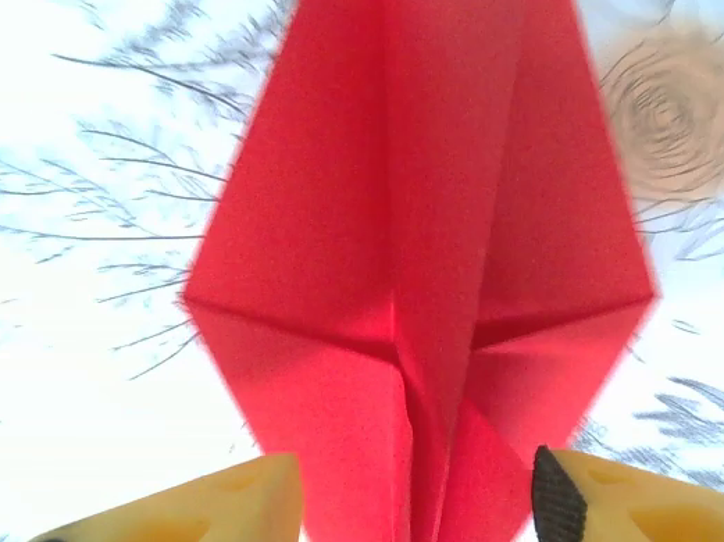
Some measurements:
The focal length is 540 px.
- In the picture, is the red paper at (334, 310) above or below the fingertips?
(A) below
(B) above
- (B) above
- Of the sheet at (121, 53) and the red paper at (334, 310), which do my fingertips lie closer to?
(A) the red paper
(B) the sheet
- (A) the red paper
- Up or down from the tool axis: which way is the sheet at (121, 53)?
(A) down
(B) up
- (B) up
